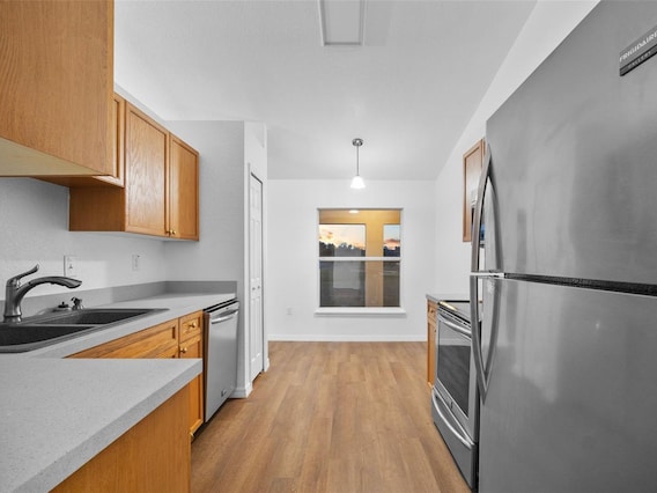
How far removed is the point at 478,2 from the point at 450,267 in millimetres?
2792

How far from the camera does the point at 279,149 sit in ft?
14.4

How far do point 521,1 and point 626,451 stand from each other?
2.50 meters

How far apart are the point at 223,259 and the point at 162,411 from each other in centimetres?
245

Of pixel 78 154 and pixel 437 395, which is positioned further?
pixel 437 395

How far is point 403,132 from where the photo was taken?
12.7 ft

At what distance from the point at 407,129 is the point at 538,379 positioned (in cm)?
332

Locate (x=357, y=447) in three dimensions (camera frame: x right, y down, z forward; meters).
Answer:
(0.19, 1.31, 2.31)

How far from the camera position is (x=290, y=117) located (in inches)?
143

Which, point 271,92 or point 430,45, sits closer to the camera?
point 430,45

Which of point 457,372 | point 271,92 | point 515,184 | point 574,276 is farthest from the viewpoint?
point 271,92

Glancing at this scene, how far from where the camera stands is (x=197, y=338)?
2494mm

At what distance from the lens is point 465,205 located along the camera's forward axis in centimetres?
322

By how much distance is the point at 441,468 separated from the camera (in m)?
2.06

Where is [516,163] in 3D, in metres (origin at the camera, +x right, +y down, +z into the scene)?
(0.57, -0.25, 1.06)

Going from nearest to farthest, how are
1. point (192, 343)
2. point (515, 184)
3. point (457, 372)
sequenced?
point (515, 184) < point (457, 372) < point (192, 343)

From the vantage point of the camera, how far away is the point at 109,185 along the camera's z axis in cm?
217

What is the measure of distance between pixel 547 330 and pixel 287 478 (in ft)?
5.76

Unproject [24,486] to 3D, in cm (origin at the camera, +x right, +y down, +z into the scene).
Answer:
(-37, 29, 45)

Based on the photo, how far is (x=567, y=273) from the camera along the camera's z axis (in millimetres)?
812

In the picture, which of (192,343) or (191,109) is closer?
(192,343)

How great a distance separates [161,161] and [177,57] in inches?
31.9

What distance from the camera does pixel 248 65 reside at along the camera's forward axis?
111 inches
